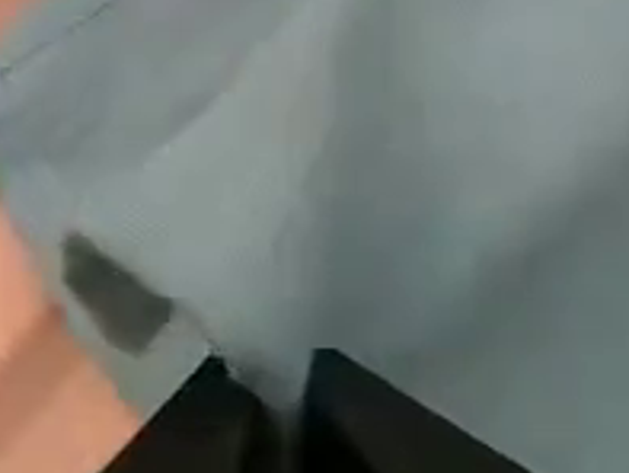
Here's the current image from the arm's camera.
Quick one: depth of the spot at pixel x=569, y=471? 7.0 in.
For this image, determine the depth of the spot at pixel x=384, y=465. 3.1 in.
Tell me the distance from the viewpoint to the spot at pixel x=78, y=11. 9.0 in.
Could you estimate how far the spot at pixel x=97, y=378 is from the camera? 8.2 in.
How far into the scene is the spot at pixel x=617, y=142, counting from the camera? 7.3 in.
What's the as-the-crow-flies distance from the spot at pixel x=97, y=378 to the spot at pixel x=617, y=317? 3.9 in.
